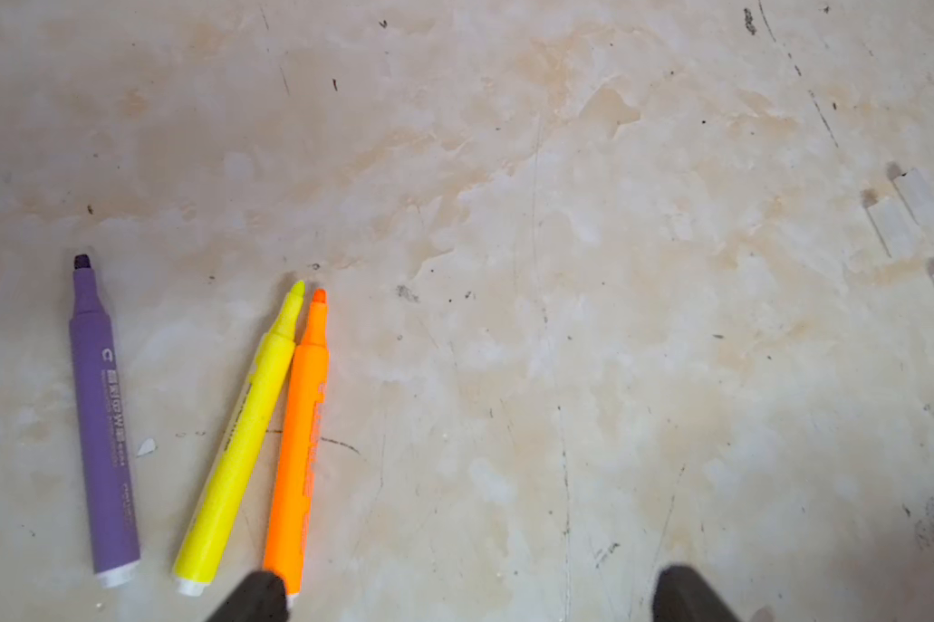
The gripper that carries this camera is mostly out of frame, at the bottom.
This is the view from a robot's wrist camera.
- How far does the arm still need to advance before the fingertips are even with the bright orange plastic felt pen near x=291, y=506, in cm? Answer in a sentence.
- The approach depth from the fingertips to the bright orange plastic felt pen near x=291, y=506 is about 11.6 centimeters.
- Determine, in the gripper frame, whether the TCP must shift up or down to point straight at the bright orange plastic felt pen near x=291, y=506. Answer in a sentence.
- For pointing at the bright orange plastic felt pen near x=291, y=506, the required vertical shift in the gripper frame is down.
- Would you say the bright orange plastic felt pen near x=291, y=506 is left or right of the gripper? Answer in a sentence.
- The bright orange plastic felt pen near x=291, y=506 lies to the gripper's left.
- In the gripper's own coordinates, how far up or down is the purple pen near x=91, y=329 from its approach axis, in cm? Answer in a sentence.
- The up/down move of the end effector in its own frame that lines it up with the purple pen near x=91, y=329 is 4.7 centimeters down.
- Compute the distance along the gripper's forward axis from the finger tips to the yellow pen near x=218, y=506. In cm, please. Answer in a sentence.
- The approach-axis offset between the TCP and the yellow pen near x=218, y=506 is 11.1 centimeters.
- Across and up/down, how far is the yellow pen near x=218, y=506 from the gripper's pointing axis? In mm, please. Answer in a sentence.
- Aligning the claw with the yellow pen near x=218, y=506 in the tool frame takes 98 millimeters to the left and 102 millimeters down.
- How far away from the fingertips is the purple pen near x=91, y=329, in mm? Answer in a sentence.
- The purple pen near x=91, y=329 sits 215 millimeters from the gripper's fingertips.
